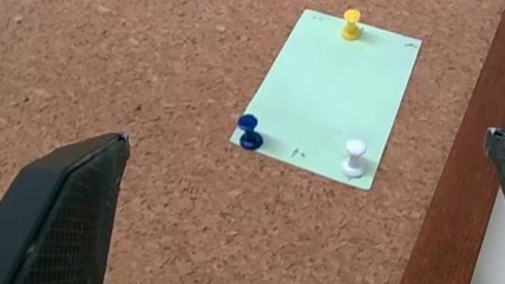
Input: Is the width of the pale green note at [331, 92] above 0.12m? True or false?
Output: false
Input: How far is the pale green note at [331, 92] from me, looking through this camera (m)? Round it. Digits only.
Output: 0.20
